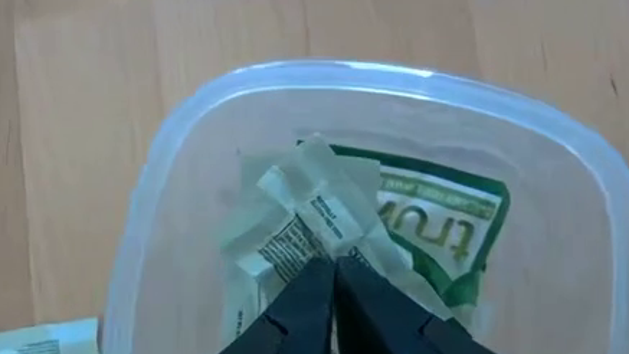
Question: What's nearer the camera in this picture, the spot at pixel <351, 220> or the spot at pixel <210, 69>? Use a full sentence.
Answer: Of the spot at pixel <351, 220> and the spot at pixel <210, 69>, the camera is closer to the spot at pixel <351, 220>.

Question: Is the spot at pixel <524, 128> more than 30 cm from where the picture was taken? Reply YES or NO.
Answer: NO

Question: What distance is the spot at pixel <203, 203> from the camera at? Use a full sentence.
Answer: In camera coordinates, the spot at pixel <203, 203> has a depth of 13.3 cm.

